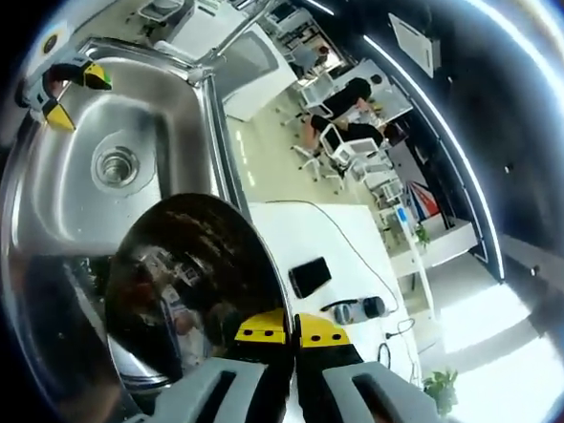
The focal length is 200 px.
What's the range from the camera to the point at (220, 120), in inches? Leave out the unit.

16

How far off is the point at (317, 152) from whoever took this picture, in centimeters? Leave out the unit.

268

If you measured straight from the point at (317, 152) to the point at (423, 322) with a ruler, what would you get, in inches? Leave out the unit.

133

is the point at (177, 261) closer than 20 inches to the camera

yes

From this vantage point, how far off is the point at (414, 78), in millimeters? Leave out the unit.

2633

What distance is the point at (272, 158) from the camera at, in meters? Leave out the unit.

2.24

